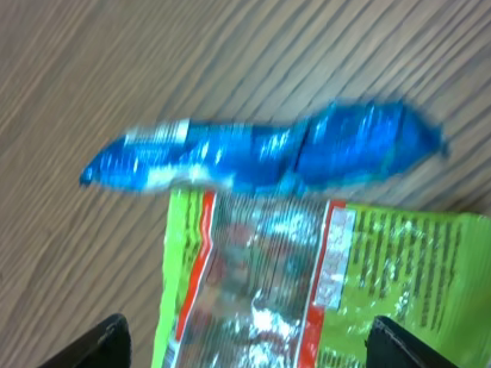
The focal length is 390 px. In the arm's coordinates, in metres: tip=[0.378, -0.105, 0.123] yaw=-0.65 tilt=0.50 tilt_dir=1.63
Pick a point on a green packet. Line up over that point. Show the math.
Green packet: pixel (288, 268)
Spot straight below the gripper: (321, 247)
Error right in the image ≈ -0.018 m
Error up in the image ≈ -0.014 m
Image right, in the arm's axes = (cos(yaw), sin(yaw)) = (cos(-0.65), sin(-0.65)) = (0.796, -0.605)
Image up, in the arm's axes = (-sin(yaw), cos(yaw)) = (0.605, 0.796)
Move = error right × image right + error up × image up = -0.018 × (0.796, -0.605) + (-0.014) × (0.605, 0.796) = (-0.023, 0.000) m
Goal = tip + move = (0.378, -0.105) + (-0.023, 0.000) = (0.355, -0.105) m
Length of the move = √((-0.023)² + 0.000²) = 0.023 m
Lined up to begin with (within 0.02 m)? 0.023 ≥ 0.02, so no
